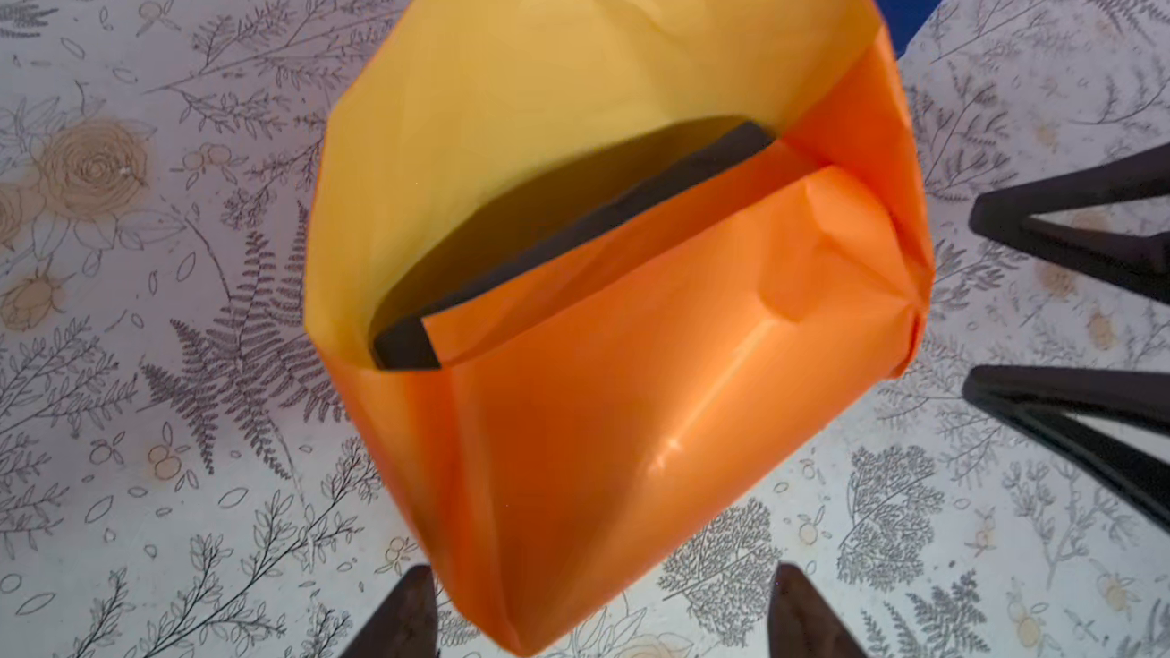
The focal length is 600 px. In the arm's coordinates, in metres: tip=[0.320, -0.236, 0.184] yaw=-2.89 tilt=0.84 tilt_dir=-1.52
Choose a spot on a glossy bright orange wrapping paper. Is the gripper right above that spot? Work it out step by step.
Glossy bright orange wrapping paper: at (605, 33)
Going straight down, the gripper lands at: (585, 567)
Error right in the picture ≈ 0.001 m
Error up in the picture ≈ 0.110 m
Picture right, in the arm's axes = (cos(yaw), sin(yaw)) = (cos(-2.89), sin(-2.89)) = (-0.969, -0.249)
Picture up, in the arm's axes = (-sin(yaw), cos(yaw)) = (0.249, -0.969)
Move = error right × picture right + error up × picture up = 0.001 × (-0.969, -0.249) + 0.110 × (0.249, -0.969) = (0.026, -0.107) m
Target = tip + move = (0.320, -0.236) + (0.026, -0.107) = (0.346, -0.343) m
Distance to move = √(0.026² + (-0.107)²) = 0.110 m
Lined up (within 0.02 m)? 0.110 ≥ 0.02, so no
